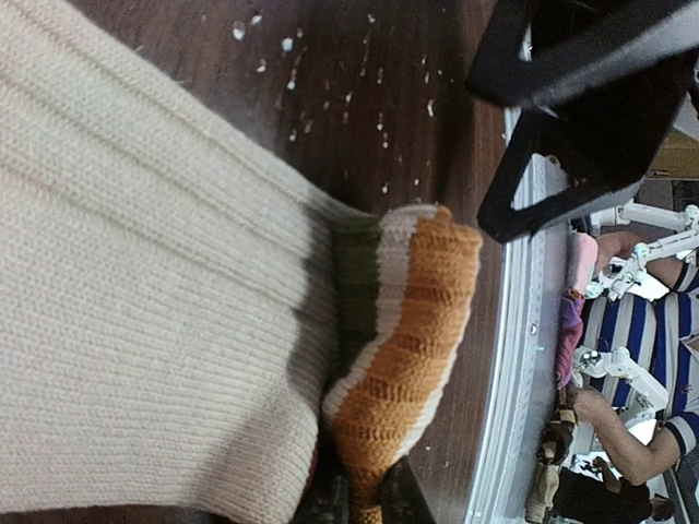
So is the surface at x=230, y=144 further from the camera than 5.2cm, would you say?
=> Yes
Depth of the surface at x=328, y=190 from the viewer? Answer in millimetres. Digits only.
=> 94
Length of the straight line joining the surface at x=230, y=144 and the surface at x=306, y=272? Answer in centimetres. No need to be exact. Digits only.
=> 3
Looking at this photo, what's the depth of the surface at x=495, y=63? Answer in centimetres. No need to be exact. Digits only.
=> 7
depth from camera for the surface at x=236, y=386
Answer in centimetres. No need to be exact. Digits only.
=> 7
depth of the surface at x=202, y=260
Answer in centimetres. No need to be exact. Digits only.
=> 6
